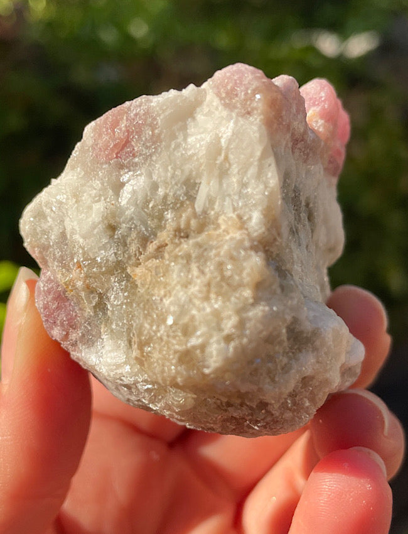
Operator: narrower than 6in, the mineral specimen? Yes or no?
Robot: yes
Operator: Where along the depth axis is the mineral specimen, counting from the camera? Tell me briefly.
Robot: That's 5in.
